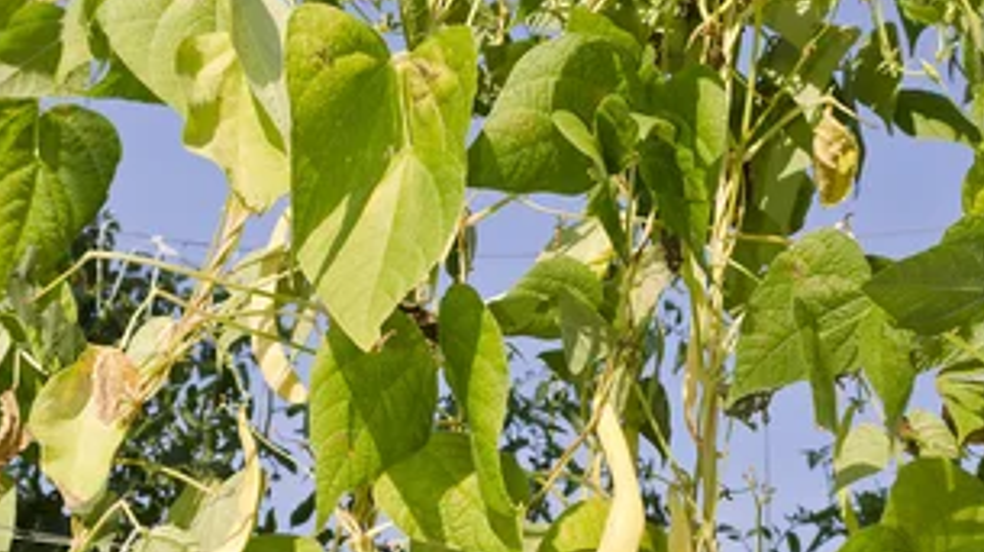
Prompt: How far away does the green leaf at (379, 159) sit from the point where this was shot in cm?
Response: approx. 105.7 cm

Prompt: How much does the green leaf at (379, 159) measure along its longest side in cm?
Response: approx. 12.1 cm

